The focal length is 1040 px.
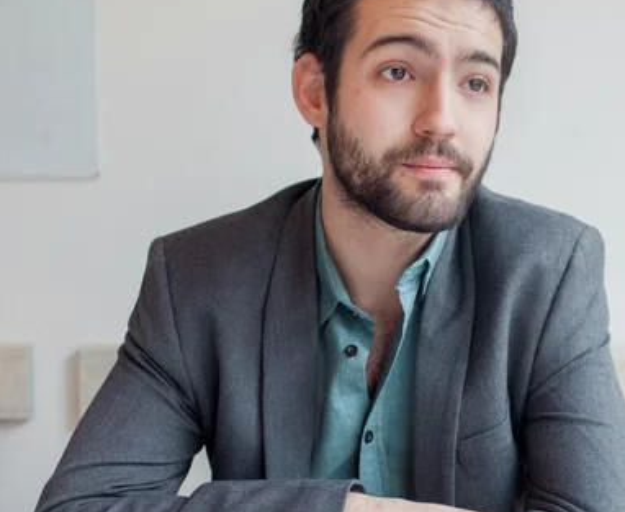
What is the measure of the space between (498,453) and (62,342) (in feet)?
3.85

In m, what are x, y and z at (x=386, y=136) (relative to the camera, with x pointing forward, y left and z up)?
(1.39, -0.10, 0.16)

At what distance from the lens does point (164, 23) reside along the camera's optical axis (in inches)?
84.0

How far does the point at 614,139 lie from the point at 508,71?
0.54 metres

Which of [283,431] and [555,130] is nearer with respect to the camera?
[283,431]

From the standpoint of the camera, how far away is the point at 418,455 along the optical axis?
52.6 inches

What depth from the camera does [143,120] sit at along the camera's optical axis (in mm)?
2152

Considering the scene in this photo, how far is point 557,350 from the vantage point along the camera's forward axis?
1.32 m

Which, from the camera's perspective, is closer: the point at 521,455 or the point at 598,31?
the point at 521,455

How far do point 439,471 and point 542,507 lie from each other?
0.52ft

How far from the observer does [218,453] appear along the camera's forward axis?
142cm

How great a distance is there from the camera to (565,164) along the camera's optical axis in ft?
6.69

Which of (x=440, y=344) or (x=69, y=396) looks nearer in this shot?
(x=440, y=344)

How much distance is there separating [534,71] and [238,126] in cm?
60

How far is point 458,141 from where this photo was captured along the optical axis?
4.48ft

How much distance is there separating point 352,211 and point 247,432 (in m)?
0.35

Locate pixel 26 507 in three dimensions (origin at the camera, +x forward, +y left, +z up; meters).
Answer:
(2.23, 0.61, -0.54)

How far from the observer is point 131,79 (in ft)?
7.07

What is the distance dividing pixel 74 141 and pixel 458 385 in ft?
3.81

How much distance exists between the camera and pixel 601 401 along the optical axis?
128cm

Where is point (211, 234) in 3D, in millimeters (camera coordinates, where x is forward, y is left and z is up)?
(1520, 145, 30)
